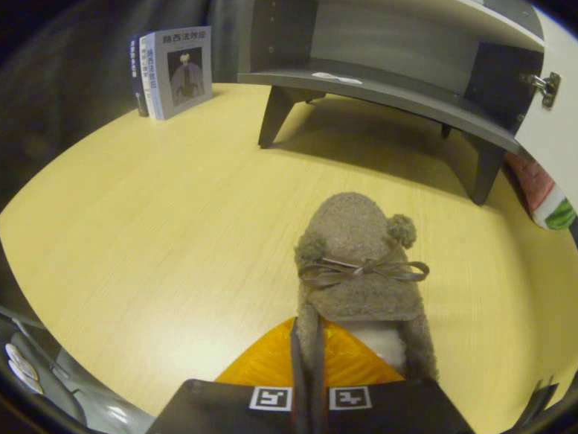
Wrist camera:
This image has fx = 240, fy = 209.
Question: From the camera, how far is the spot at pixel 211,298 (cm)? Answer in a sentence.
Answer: Its depth is about 18.1 cm.

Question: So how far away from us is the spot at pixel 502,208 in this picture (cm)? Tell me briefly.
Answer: Roughly 26.8 cm from the viewpoint.

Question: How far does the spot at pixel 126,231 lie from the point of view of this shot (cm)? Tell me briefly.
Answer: Somewhere near 22.6 cm.

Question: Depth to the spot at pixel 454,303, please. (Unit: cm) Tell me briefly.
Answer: Roughly 17.3 cm from the viewpoint.

